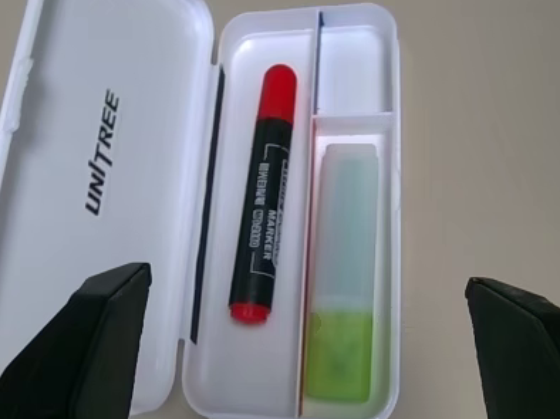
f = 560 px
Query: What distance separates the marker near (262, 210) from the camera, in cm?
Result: 24.3 cm
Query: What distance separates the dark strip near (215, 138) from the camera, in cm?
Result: 27.1 cm
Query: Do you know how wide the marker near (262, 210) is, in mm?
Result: 16 mm
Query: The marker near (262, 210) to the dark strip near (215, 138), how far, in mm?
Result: 52 mm
